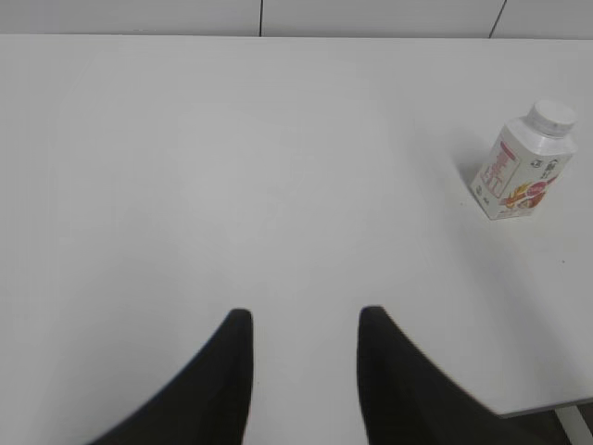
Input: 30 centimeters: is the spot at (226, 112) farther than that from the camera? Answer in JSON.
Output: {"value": true}
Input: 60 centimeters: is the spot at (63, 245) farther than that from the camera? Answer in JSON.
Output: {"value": false}
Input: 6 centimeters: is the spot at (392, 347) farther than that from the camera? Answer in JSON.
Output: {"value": true}
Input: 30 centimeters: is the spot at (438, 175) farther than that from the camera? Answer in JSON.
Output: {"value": true}
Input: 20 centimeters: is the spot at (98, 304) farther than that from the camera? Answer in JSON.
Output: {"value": true}
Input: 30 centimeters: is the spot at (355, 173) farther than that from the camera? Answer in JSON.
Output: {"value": true}
